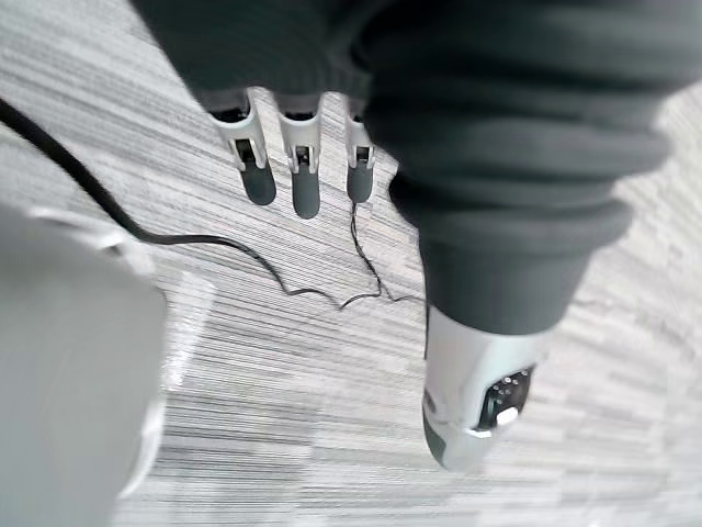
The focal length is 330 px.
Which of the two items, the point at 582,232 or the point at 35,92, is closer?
the point at 582,232

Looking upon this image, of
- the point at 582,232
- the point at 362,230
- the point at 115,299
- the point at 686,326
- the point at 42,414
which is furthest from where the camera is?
the point at 686,326

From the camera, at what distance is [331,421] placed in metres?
0.63

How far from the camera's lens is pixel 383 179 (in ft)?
2.37

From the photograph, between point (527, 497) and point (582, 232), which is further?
point (527, 497)

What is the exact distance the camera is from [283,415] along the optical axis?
0.59 meters

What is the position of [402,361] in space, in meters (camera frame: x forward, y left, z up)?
(0.714, -0.091, -0.193)

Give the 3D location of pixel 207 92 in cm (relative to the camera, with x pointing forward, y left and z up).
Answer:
(8.0, 3.6, 4.3)

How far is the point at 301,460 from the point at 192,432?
0.20 m

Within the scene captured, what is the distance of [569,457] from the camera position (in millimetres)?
959

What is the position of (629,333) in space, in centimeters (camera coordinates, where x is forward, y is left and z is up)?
(117.3, -95.0, -21.7)

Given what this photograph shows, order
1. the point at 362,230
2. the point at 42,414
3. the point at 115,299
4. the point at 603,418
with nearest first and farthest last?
the point at 42,414, the point at 115,299, the point at 362,230, the point at 603,418

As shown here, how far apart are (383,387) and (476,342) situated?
654 millimetres

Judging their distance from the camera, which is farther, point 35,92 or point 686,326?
point 686,326

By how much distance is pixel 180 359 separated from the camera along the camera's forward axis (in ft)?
1.71

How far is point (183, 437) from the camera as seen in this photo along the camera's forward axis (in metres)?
0.51

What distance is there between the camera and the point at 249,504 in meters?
0.55

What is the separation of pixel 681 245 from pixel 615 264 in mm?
627

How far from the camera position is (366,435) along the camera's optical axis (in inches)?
26.10

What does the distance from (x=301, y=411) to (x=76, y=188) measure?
48.9 cm

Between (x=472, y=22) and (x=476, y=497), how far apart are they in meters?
0.97

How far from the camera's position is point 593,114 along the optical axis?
0.146ft

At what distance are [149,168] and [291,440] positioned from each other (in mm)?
506
